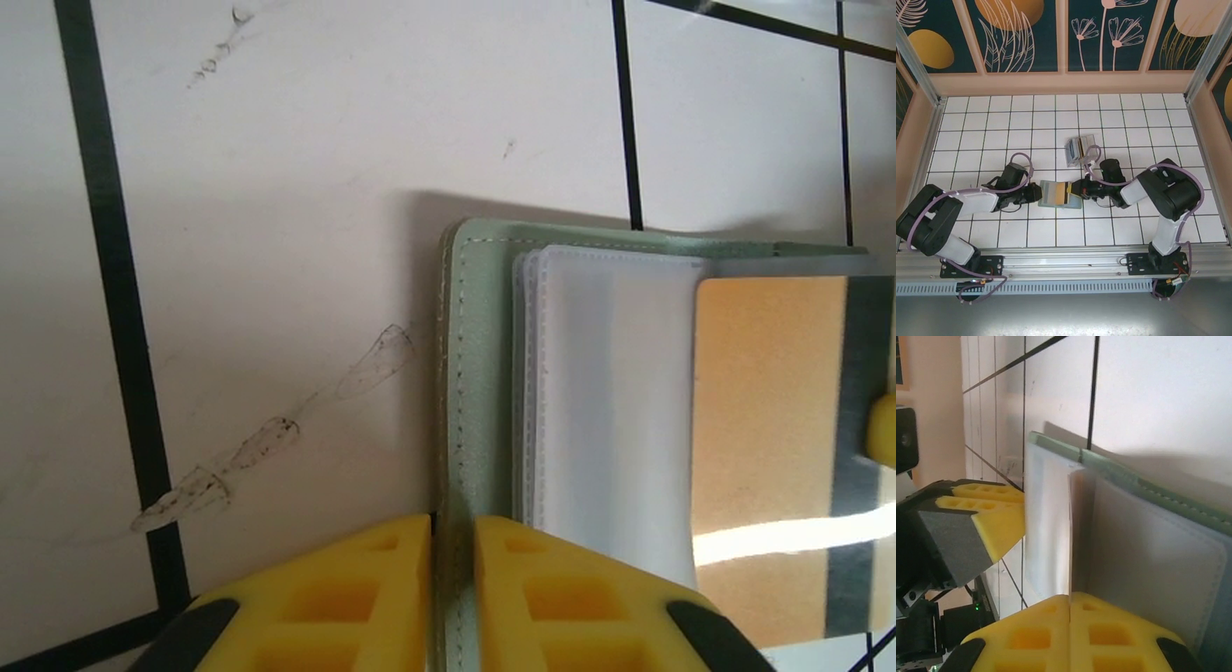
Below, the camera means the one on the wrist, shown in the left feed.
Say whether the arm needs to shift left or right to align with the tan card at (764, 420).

right

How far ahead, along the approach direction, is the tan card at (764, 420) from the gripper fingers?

3.0 cm

